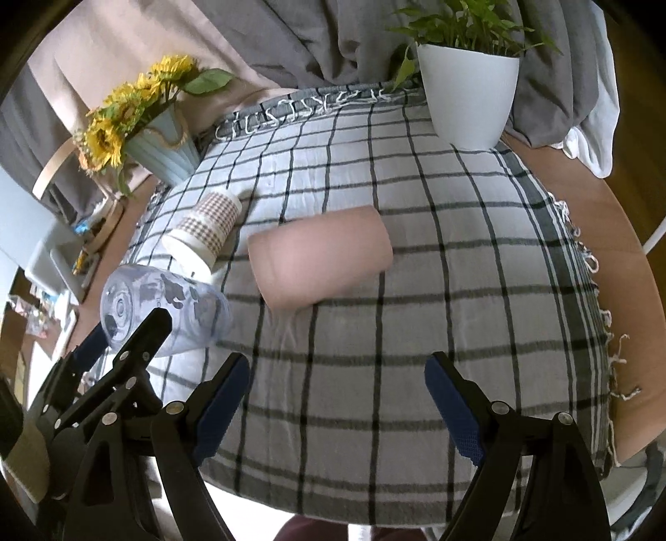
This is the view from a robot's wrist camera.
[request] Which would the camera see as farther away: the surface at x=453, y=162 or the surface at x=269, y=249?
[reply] the surface at x=453, y=162
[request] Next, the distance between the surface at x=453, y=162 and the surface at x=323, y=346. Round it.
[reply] about 11 inches
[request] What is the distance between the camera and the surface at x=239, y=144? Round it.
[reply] about 18 inches
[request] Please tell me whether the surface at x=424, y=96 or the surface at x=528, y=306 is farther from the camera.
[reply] the surface at x=424, y=96
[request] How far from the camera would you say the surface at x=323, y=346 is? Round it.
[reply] about 8 inches
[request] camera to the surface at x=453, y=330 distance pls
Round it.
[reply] about 8 inches
